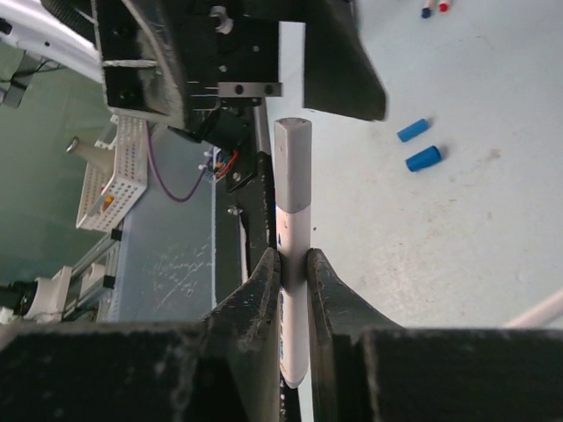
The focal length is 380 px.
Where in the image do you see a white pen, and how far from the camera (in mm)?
[295,224], 128 mm

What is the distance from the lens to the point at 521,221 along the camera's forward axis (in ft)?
0.95

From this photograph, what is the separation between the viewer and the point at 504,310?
278 mm

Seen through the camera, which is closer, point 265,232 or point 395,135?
point 395,135

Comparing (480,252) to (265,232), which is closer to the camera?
(480,252)

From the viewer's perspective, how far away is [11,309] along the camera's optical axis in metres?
1.02

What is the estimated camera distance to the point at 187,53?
20.2cm

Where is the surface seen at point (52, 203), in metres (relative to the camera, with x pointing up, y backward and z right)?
(0.032, -1.662, -0.986)

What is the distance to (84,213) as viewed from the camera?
981 millimetres

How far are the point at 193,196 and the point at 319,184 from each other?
324 mm

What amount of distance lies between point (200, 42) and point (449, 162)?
0.839ft

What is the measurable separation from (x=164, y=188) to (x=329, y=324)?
2.551 ft

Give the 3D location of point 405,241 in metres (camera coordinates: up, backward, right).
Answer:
(-0.029, -0.361, 0.120)

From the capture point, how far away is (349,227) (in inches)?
16.50

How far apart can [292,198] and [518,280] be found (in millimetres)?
241

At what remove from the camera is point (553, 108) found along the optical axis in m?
0.30

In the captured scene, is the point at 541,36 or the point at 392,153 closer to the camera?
the point at 541,36

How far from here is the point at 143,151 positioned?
0.98 meters
